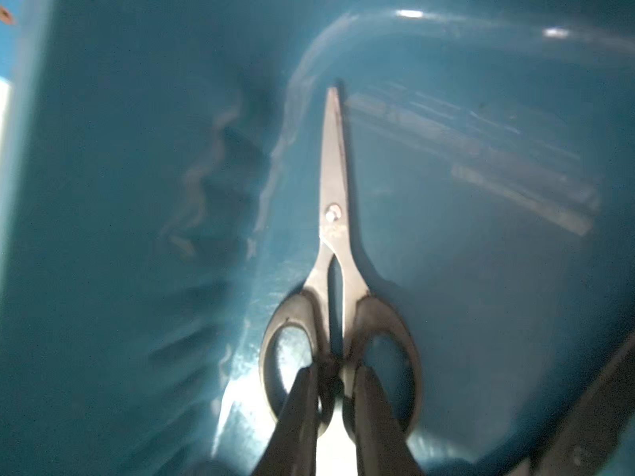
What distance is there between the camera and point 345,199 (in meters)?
0.097

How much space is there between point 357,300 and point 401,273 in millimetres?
19

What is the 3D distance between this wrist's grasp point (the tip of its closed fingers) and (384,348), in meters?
0.021

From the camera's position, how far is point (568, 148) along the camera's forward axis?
7.6 centimetres

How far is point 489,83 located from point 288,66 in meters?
0.068

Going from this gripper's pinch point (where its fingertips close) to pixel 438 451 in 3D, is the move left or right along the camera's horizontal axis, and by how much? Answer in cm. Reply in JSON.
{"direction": "right", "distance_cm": 3.6}

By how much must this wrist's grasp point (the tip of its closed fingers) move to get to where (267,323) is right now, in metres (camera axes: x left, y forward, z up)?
(0.028, 0.018, 0.016)

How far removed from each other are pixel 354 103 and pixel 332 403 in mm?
103

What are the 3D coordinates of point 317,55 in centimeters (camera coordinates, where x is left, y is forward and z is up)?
(0.0, 9.5, 6.1)

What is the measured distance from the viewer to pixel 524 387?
0.279 ft

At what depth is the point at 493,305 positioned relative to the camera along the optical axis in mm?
86

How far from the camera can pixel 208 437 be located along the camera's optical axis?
117 mm

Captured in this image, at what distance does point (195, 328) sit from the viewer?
10.6 centimetres

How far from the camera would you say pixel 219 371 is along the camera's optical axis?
0.114m

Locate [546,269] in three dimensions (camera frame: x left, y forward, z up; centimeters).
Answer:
(-7.4, 8.1, -1.0)

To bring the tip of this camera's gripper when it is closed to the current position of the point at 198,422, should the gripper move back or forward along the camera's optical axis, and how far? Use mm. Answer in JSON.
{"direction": "forward", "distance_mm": 19}

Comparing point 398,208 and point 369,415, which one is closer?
point 369,415

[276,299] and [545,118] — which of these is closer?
[545,118]

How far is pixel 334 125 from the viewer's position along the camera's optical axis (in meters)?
0.095

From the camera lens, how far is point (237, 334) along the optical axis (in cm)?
11.4

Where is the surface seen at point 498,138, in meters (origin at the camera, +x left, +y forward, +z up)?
(-0.058, 0.081, 0.030)

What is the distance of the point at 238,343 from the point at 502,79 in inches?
5.14

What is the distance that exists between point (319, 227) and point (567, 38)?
0.094m

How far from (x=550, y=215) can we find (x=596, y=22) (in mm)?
53
